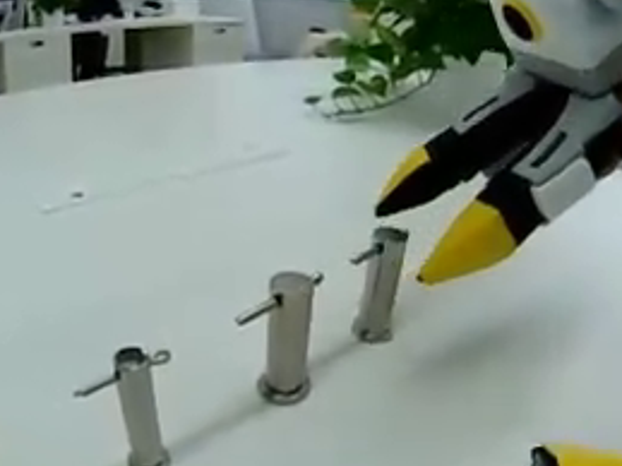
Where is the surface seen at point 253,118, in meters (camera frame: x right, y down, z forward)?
(-0.082, -0.166, 0.727)

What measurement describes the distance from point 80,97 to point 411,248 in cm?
70.1

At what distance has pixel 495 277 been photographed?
0.376m

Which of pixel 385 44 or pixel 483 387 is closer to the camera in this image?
pixel 483 387

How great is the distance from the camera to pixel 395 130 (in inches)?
29.04

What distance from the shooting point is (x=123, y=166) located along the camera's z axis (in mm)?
514

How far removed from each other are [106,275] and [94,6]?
3487mm

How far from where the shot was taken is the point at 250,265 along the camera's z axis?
359mm

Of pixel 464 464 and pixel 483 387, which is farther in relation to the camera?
pixel 483 387

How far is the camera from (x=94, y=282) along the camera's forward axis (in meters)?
0.318

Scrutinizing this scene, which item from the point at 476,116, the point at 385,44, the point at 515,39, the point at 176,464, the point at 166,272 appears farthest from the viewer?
the point at 385,44

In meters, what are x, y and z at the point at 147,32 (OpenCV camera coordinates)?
(-1.177, -1.492, 3.419)

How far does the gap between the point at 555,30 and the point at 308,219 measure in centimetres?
27.0

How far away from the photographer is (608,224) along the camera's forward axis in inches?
19.79

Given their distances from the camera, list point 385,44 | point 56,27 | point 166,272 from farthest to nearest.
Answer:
point 56,27, point 385,44, point 166,272

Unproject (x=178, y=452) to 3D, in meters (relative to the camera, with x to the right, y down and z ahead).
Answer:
(-0.057, 0.099, 0.207)

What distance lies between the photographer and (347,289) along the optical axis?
0.344 metres

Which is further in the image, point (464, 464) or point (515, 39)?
point (515, 39)

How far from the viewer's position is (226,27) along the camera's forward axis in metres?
3.154

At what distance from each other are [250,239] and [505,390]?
22.1cm

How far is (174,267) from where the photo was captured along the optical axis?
1.137 ft

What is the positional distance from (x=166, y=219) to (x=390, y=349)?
0.723 feet

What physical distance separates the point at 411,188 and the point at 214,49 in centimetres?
317.9
